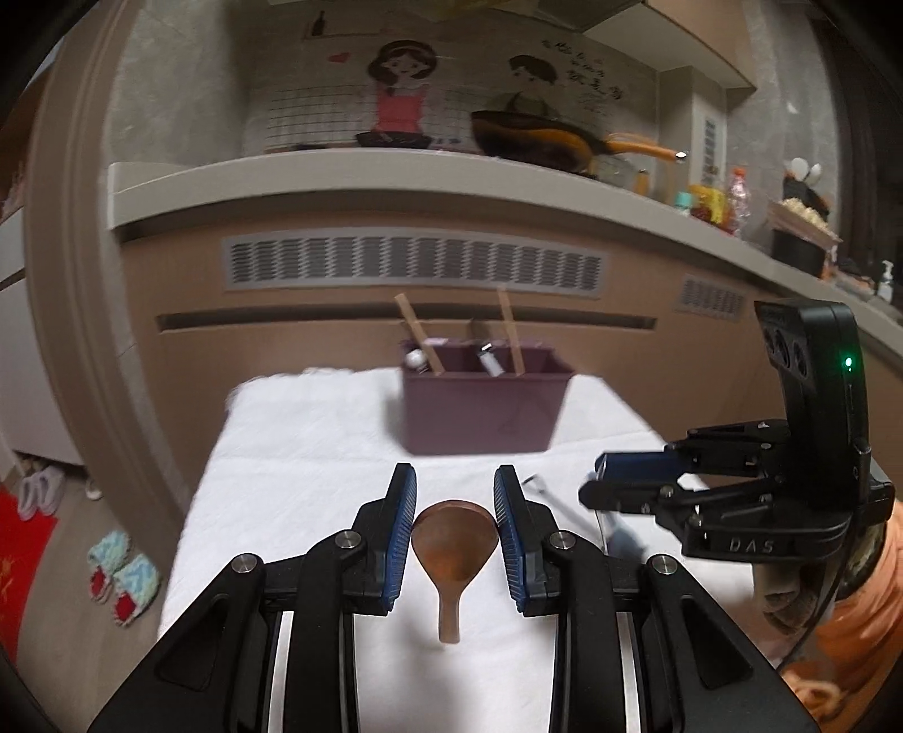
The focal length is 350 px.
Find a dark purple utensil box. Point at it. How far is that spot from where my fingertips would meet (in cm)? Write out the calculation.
Where the fingertips would meet: at (452, 471), depth ≈ 13.1 cm
Dark purple utensil box: at (459, 410), depth ≈ 35.7 cm
Forward = object depth − fingertip depth = 35.7 − 13.1 = 22.6 cm
Right of the fingertips ≈ 0.7 cm
Down from the fingertips ≈ -0.4 cm
Straight-line distance = √(forward² + right² + down²) = √(22.6² + 0.7² + (-0.4)²) = 22.6 cm
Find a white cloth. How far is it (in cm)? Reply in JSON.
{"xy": [305, 449], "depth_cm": 36.5}
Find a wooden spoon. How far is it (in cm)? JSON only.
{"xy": [452, 535], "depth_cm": 11.4}
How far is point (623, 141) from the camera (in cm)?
56.5
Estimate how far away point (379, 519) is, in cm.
9.0
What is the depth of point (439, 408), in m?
0.353
